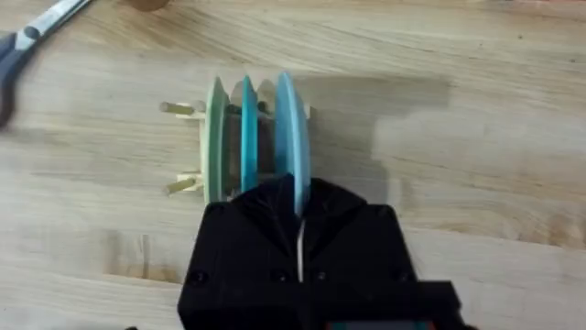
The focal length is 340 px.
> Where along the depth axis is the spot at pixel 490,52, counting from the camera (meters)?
around 0.316m
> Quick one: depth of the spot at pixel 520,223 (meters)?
around 0.325m
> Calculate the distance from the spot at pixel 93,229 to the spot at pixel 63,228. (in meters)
around 0.031m
